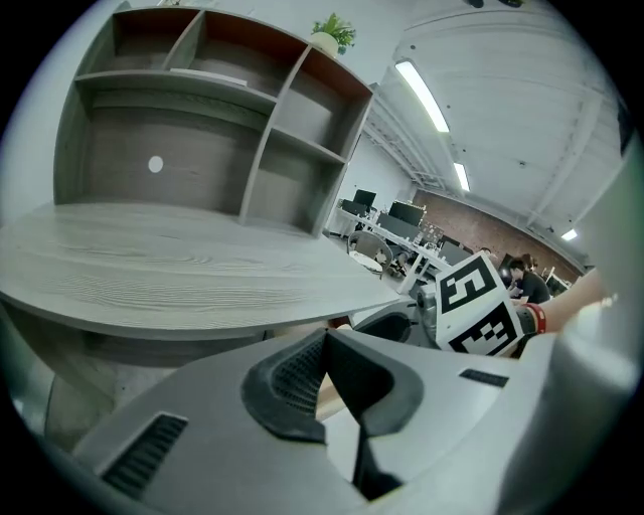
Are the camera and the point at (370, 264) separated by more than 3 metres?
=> No.
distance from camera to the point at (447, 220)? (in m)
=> 3.651 metres.
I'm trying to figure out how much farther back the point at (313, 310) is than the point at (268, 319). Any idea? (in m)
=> 0.040 metres.
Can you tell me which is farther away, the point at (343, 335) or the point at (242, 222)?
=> The point at (242, 222).
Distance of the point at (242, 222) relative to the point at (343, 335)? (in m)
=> 0.387 metres.
